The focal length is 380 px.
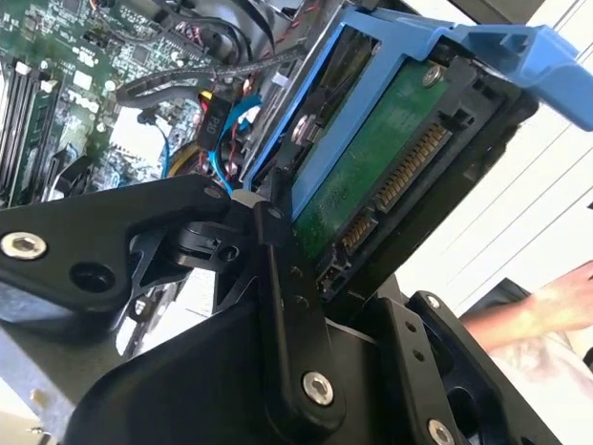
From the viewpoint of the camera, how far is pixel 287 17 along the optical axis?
24.0cm

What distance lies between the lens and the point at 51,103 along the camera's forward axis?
0.32 metres

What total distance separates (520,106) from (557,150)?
1.198 feet

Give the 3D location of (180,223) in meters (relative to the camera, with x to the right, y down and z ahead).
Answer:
(-0.030, 0.000, 0.097)

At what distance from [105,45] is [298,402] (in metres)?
0.34

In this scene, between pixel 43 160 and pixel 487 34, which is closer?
pixel 487 34

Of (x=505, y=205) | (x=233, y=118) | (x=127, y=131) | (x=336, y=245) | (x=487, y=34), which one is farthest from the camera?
(x=505, y=205)

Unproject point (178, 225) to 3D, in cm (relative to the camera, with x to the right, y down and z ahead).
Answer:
(-3.1, 0.1, 9.7)

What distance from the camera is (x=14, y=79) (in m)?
0.31

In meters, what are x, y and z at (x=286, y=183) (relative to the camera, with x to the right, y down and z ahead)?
(-0.004, -0.015, 0.150)

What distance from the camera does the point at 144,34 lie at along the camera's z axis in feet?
0.99

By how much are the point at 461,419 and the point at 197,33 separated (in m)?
0.31

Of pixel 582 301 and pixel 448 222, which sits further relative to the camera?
pixel 582 301

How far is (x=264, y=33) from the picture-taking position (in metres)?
0.31

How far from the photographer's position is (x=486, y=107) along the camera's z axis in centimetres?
8.2

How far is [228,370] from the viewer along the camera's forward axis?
69 mm

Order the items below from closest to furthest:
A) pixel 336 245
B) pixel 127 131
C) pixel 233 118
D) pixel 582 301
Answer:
pixel 336 245, pixel 233 118, pixel 127 131, pixel 582 301

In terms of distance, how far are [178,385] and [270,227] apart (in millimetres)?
52

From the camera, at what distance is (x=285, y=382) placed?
64 mm

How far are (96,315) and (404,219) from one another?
0.235 feet

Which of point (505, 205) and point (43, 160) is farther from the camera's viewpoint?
point (505, 205)

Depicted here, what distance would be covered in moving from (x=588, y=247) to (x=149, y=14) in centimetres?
67.7

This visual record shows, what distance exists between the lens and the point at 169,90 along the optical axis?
0.17 meters
